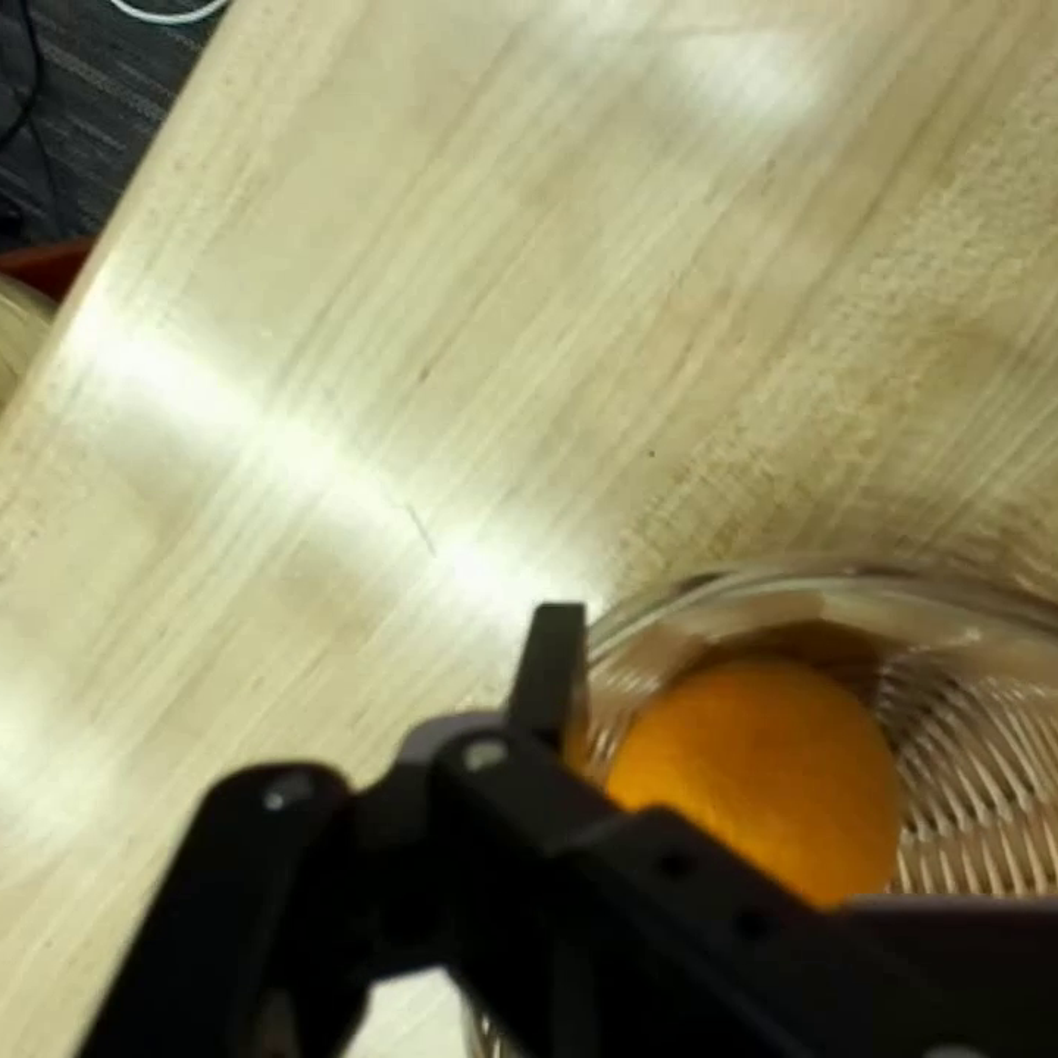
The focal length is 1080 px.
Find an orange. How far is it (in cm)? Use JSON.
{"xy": [753, 747], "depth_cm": 18.8}
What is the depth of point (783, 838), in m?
0.18
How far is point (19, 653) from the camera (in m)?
0.28
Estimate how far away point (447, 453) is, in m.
0.24
